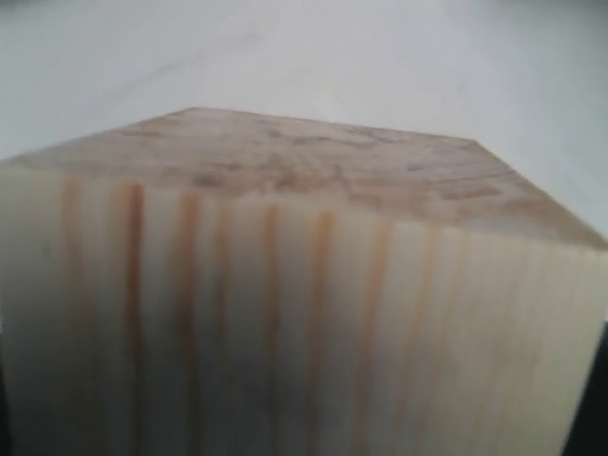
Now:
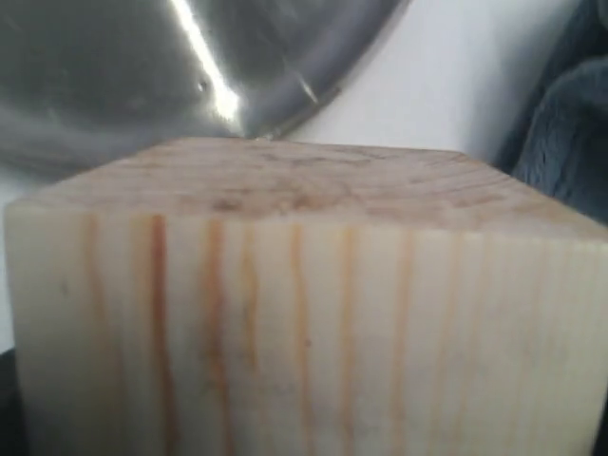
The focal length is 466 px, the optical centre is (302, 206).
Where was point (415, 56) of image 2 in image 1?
out of view
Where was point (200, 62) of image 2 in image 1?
out of view
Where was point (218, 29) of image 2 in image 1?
out of view
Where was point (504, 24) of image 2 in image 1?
out of view
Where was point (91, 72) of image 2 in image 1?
out of view
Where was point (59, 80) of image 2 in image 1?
out of view
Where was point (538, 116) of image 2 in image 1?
out of view
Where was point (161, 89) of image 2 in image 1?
out of view
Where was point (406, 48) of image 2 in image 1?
out of view
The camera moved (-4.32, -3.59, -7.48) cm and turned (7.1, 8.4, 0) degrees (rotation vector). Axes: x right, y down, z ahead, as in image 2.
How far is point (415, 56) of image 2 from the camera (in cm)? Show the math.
Same point in image 1: out of view, so can't triangulate
Estimated depth ≈ 18.7 cm
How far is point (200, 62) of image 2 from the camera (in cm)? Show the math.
Same point in image 1: out of view, so can't triangulate
Estimated depth ≈ 18.6 cm
